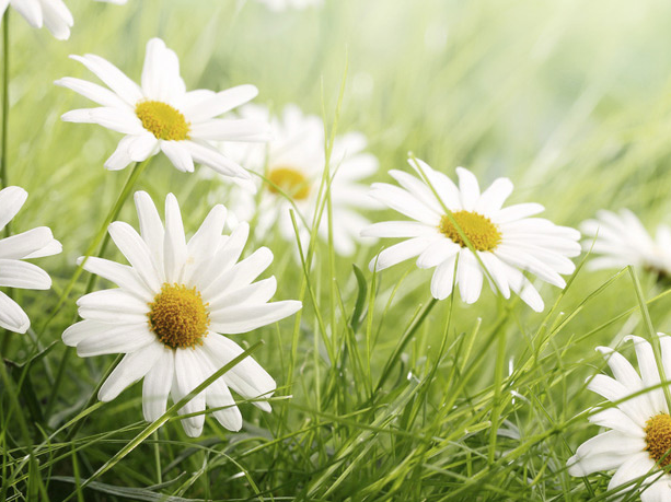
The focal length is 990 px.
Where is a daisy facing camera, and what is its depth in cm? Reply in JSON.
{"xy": [180, 315], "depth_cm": 22.6}
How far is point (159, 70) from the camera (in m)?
0.264
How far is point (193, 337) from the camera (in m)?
0.228
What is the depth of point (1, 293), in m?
0.220
